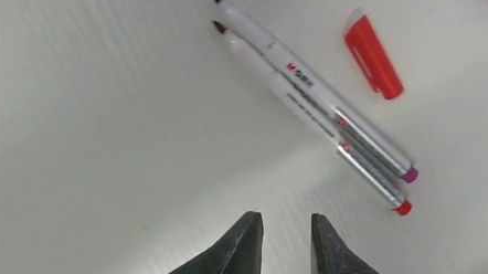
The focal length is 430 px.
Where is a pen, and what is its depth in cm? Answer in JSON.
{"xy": [278, 85], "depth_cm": 20.4}
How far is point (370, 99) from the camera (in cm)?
22.0
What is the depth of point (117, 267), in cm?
20.2
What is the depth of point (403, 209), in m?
0.230
